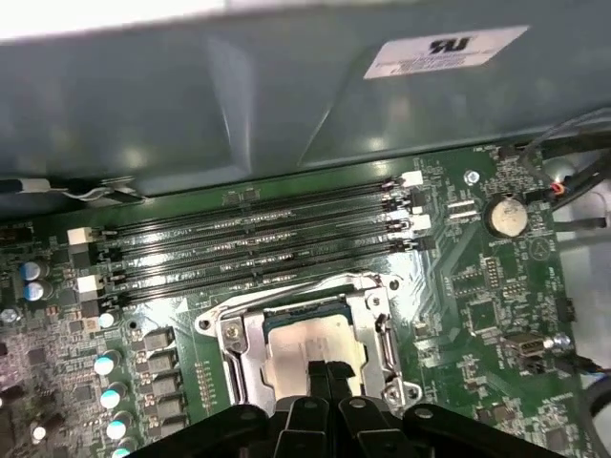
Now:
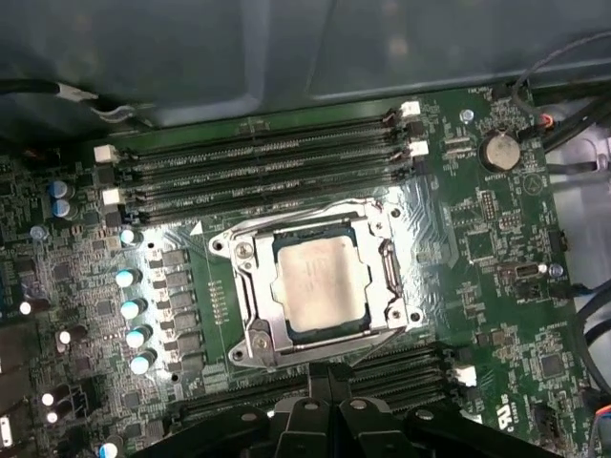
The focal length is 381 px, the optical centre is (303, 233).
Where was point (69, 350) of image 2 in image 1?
[45, 439]
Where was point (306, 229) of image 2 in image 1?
[299, 307]
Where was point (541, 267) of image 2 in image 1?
[547, 343]
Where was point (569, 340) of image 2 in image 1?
[574, 413]
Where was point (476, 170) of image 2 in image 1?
[481, 235]
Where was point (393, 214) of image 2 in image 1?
[392, 285]
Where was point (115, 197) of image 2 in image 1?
[90, 285]
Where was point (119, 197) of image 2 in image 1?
[96, 283]
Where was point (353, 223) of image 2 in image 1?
[349, 299]
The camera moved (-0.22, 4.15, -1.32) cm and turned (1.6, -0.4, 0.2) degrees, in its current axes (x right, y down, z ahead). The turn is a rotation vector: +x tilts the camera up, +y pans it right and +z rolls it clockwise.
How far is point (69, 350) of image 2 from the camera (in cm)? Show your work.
In image 1: (45, 439)
Lens distortion: small
With the camera's turn undone = (45, 439) rotated by (-1.6, 0.4, -0.2) degrees = (46, 453)
Shift in y = 453 − 350 = 103 px
Pixels from centre = 453 − 233 = 220 px
Depth = (focal length × move down − pixels from centre × move ahead) ÷ shift = (381 × 4.15 − 220 × (-1.32)) ÷ 103 = (1581.15 − (-290.4)) ÷ 103 = 1871.55 ÷ 103 = 18.2 cm
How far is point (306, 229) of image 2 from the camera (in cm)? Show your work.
In image 1: (299, 307)
Lens distortion: small
With the camera's turn undone = (299, 307) rotated by (-1.6, 0.4, -0.2) degrees = (302, 318)
Shift in y = 318 − 229 = 89 px
Pixels from centre = 318 − 233 = 85 px
Depth = (focal length × move down − pixels from centre × move ahead) ÷ shift = (381 × 4.15 − 85 × (-1.32)) ÷ 89 = (1581.15 − (-112.2)) ÷ 89 = 1693.35 ÷ 89 = 19.0 cm
